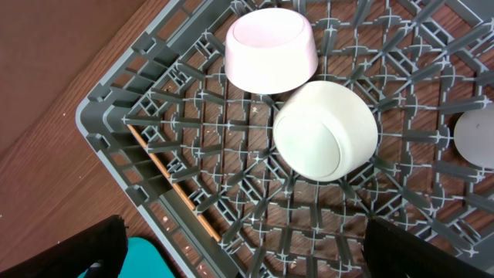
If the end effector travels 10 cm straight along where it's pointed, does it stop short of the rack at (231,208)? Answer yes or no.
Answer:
Yes.
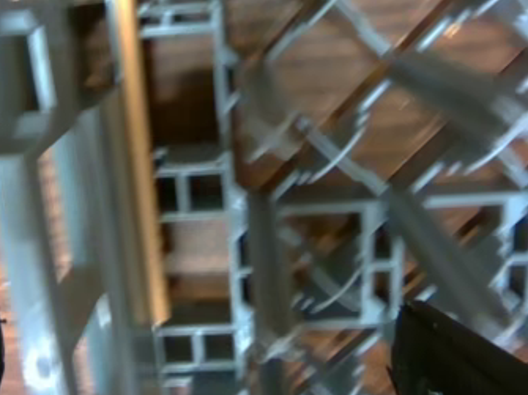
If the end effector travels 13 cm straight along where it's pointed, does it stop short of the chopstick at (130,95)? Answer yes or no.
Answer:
No.
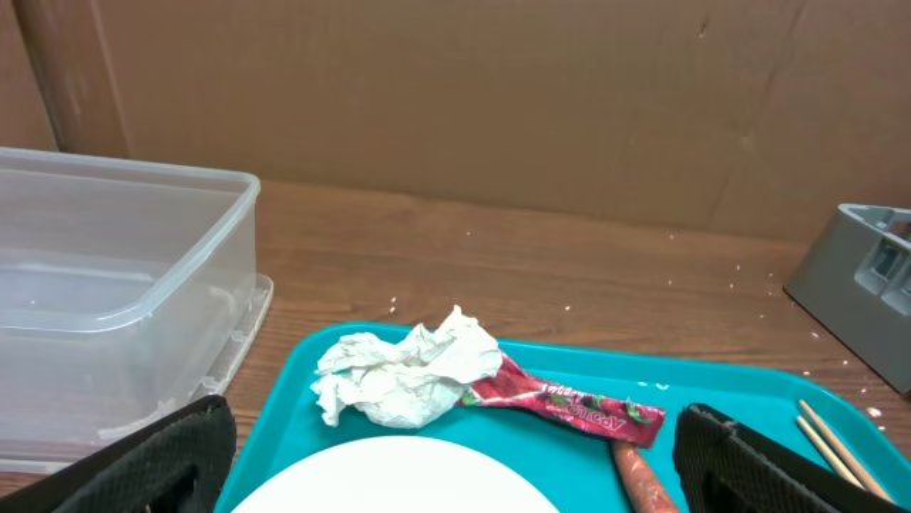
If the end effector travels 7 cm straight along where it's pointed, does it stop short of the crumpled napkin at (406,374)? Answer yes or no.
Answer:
Yes.
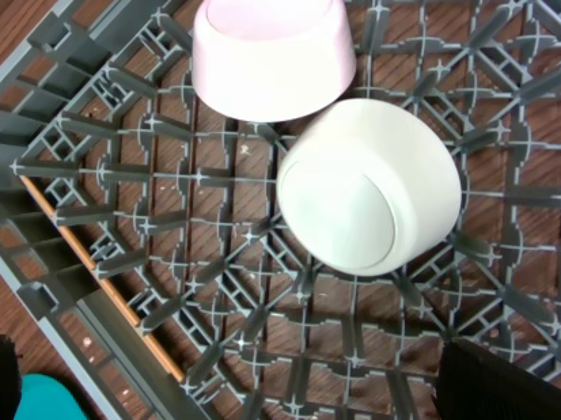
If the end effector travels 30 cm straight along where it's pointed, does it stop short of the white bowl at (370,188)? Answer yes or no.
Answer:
No.
